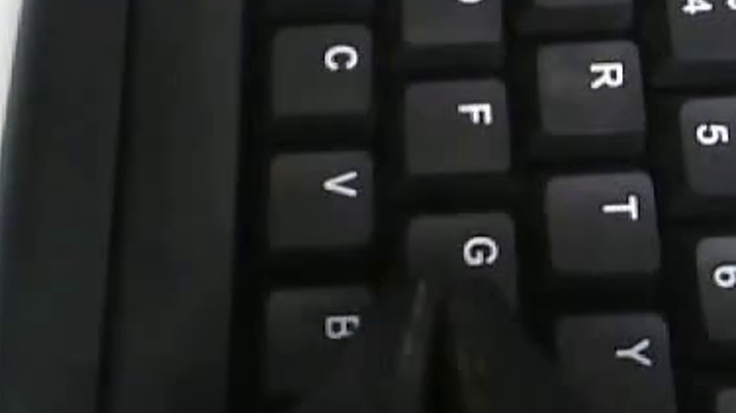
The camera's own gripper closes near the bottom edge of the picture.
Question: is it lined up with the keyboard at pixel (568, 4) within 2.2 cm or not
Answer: No.

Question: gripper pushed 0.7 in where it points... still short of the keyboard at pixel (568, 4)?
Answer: Yes.

